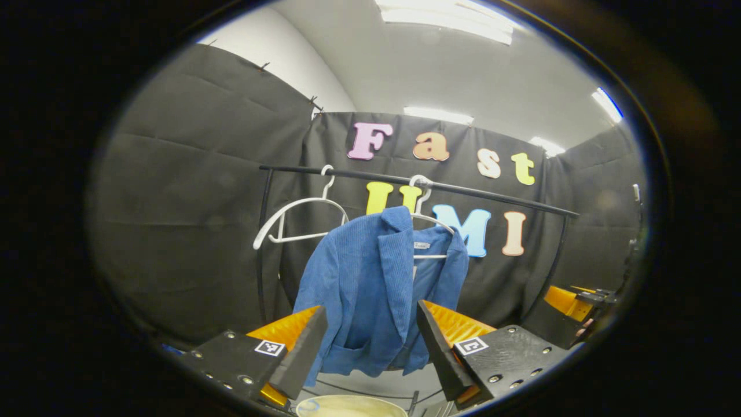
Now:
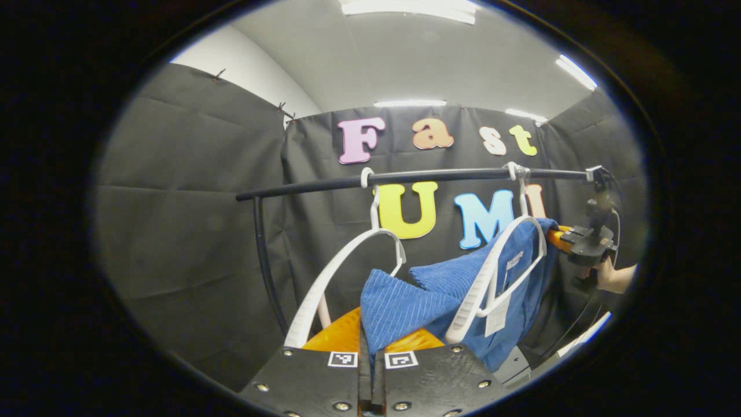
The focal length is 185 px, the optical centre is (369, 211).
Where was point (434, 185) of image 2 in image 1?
[419, 191]
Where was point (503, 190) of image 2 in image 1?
[483, 210]
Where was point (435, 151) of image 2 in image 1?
[430, 162]
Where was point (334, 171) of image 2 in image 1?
[341, 163]
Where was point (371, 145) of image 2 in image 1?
[377, 146]
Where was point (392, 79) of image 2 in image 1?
[425, 89]
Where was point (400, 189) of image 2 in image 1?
[389, 188]
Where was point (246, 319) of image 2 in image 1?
[235, 261]
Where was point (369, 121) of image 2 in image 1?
[380, 126]
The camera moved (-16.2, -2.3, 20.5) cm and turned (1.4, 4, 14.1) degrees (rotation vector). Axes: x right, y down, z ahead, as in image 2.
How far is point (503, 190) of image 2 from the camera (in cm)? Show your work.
Same point in image 1: (483, 210)
Lens distortion: too large to triangulate
Depth ≈ 87.3 cm
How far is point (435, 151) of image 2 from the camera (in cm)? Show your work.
Same point in image 1: (430, 162)
Lens distortion: too large to triangulate
Depth ≈ 99.0 cm
